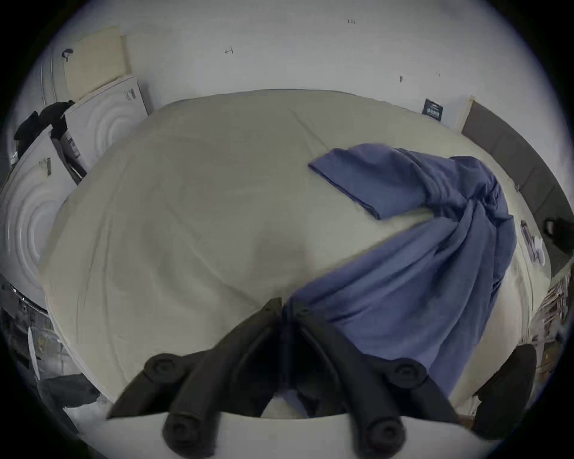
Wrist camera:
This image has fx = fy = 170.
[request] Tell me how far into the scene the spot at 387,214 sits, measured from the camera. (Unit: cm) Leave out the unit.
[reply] 17.2
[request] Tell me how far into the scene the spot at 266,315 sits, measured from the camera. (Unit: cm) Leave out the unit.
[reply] 8.8
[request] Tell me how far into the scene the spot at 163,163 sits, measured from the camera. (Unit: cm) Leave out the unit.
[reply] 24.6
